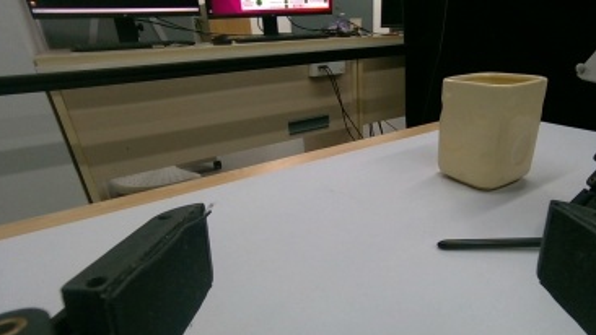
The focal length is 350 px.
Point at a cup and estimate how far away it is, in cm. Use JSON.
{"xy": [490, 101], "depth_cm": 33.0}
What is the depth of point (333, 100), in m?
1.65
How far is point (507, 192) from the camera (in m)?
0.37
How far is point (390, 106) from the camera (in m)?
1.83
